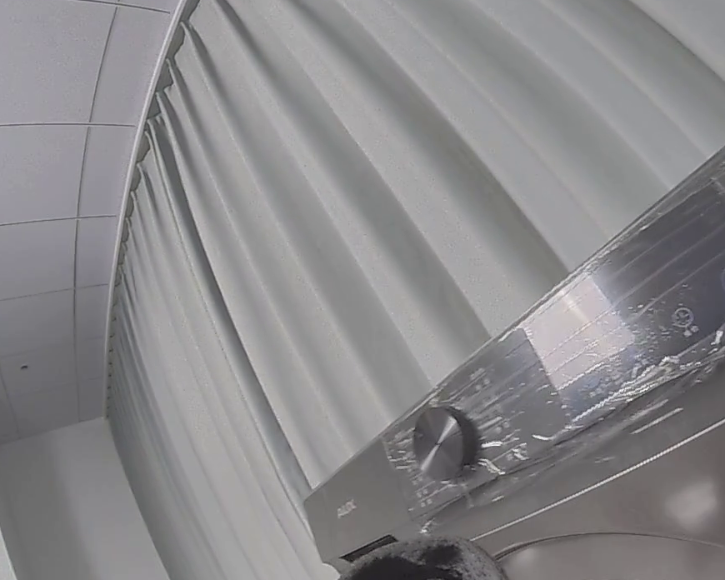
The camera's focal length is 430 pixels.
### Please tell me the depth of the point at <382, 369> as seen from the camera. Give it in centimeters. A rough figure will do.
101

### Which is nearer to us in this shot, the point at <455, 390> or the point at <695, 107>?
point at <455, 390>

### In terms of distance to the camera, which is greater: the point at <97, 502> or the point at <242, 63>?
point at <97, 502>

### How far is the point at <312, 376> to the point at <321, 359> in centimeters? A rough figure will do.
5

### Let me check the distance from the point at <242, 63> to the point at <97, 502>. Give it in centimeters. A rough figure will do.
385

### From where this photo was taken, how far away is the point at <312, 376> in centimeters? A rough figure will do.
118

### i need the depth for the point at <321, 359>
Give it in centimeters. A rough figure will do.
118

